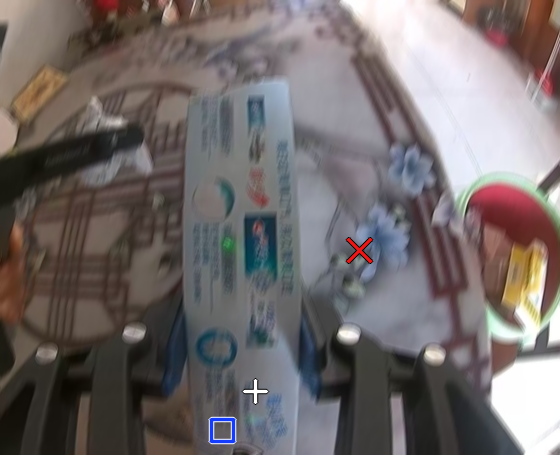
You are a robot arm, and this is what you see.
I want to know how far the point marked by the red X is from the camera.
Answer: 27.8 cm.
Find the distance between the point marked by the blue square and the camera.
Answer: 9.2 cm.
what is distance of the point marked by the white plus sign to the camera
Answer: 9.5 cm.
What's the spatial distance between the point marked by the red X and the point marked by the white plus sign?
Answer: 20.4 cm.
